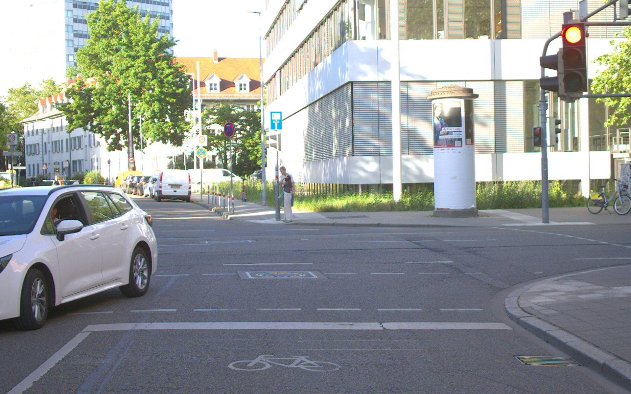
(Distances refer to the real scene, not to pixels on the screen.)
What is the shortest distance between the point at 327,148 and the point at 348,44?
28.7 feet

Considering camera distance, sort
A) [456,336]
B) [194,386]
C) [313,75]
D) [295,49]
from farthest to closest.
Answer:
1. [295,49]
2. [313,75]
3. [456,336]
4. [194,386]

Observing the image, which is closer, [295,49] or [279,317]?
[279,317]

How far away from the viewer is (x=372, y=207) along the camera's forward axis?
1605 inches

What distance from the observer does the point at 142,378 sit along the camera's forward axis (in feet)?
28.2

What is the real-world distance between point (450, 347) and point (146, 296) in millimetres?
5076

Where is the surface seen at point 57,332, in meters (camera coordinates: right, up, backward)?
(-2.55, -1.38, -11.22)

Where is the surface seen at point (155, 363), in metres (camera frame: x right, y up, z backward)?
(-1.29, -1.38, -9.16)

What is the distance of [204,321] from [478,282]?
215 inches

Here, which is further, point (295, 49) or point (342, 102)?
point (295, 49)

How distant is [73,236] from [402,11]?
106 ft

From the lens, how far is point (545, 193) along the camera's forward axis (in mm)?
41046

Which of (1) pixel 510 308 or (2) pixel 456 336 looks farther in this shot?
(1) pixel 510 308

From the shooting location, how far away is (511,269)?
17759 millimetres

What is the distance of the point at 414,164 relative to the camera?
47179mm

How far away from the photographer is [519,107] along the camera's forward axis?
47.7 metres

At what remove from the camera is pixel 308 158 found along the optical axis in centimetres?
6932

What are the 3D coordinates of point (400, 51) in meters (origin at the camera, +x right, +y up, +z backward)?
(3.62, 5.89, -47.04)

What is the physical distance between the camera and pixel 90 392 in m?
7.95

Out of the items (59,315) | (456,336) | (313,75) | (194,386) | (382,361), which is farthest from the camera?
(313,75)

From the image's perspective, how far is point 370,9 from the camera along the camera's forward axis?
169 feet

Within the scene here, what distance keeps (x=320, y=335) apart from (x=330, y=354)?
109 cm

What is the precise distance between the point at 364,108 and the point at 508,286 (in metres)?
32.0
